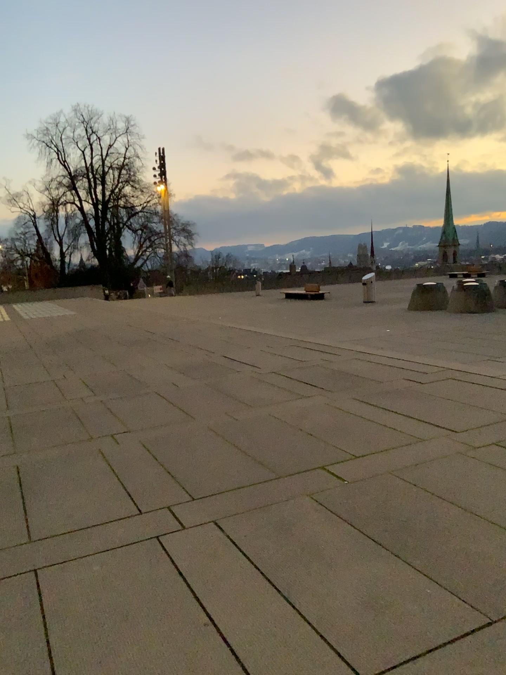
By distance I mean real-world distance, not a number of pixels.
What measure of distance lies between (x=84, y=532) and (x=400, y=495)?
2182 mm

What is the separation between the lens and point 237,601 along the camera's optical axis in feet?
9.45

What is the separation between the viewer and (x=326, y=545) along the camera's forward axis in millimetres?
3361

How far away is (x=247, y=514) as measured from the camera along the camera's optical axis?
12.6ft

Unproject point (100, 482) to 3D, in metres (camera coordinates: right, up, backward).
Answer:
(-1.23, -1.23, -4.54)

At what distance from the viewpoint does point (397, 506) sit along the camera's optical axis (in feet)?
12.5

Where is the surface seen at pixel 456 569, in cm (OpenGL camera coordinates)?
(110, -129, -303)

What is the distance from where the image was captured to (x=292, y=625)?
2.67 m

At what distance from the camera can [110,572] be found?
10.6ft

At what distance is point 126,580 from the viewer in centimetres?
313

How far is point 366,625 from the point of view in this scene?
2.63m

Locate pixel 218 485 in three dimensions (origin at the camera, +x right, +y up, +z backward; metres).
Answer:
(-0.26, -1.21, -4.37)

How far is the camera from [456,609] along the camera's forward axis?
271cm

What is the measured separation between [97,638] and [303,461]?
2.41 metres
